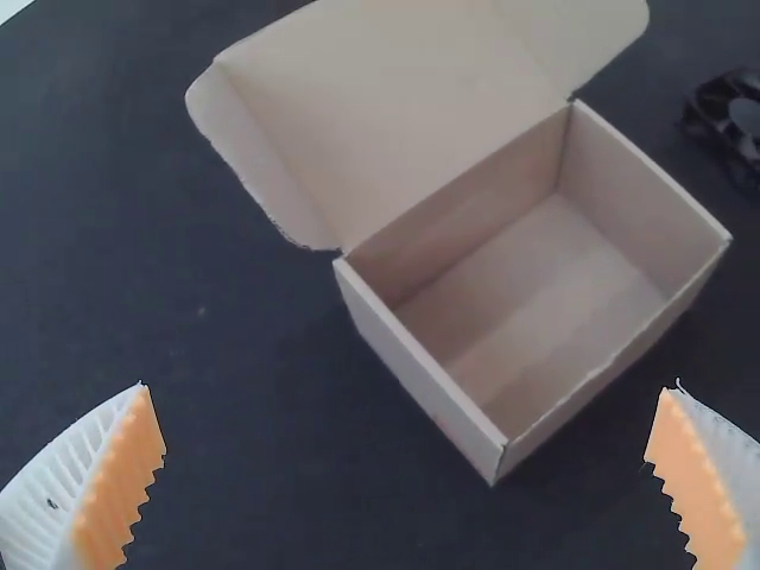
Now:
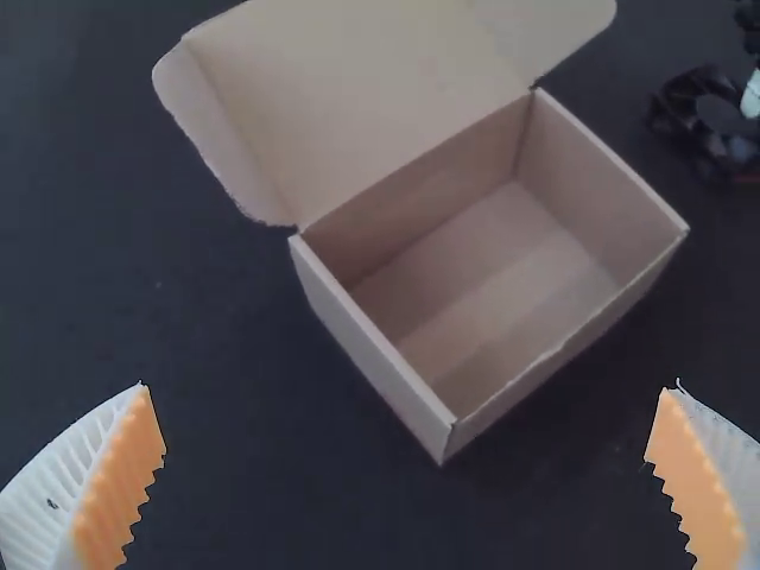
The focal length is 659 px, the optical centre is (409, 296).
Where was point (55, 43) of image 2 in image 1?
[83, 70]
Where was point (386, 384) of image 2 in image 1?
[436, 406]
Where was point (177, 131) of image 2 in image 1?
[214, 156]
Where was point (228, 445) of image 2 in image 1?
[277, 472]
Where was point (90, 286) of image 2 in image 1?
[131, 315]
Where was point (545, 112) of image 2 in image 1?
[584, 124]
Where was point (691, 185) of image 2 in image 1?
[732, 192]
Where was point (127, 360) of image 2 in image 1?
[171, 389]
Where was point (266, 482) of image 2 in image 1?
[316, 508]
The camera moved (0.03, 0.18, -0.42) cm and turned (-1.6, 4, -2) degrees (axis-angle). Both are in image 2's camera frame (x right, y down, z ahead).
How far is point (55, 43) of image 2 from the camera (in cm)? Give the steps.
Match in image 1: (83, 70)
Lens distortion: too large to triangulate
Depth by eye ~ 53.3 cm
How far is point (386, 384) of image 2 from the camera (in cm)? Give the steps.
Match in image 1: (436, 406)
Lens distortion: small
With the camera's turn undone = (436, 406) rotated by (1.6, -4, 2) degrees = (386, 387)
Parallax in y = 387 - 384 = 3 px, too small to triangulate
Depth by eye ~ 33.9 cm
